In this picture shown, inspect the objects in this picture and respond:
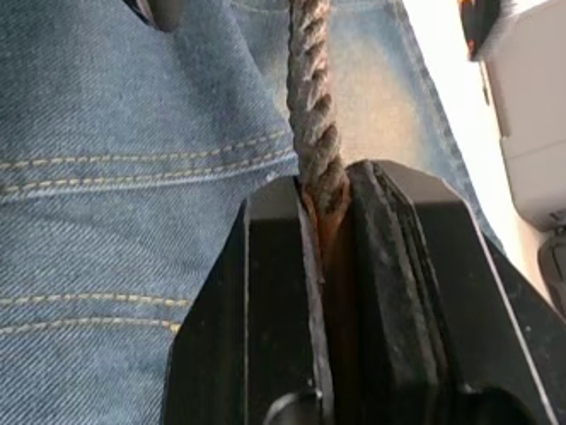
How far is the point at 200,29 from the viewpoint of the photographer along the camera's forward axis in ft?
0.80

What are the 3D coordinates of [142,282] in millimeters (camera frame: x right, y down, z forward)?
(-40, 19, 189)

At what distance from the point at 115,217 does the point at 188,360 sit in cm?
13.2

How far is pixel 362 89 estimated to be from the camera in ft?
1.27

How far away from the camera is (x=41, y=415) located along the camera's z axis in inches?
5.94

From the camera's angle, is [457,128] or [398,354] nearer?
[398,354]

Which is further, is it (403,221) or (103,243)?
(103,243)

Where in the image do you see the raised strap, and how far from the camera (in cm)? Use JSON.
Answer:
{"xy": [307, 89], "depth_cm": 9.0}

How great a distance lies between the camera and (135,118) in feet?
0.69

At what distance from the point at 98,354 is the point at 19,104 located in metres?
0.07

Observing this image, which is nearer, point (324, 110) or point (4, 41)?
point (324, 110)

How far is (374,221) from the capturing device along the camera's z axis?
0.246 feet

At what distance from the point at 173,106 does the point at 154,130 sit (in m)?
0.02

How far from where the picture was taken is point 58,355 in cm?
16.0

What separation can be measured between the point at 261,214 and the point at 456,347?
27 millimetres

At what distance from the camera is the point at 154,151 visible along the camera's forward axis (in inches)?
8.44

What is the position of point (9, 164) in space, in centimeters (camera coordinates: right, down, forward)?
(-6.9, -1.2, 16.7)

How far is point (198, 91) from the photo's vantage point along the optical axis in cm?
23.8
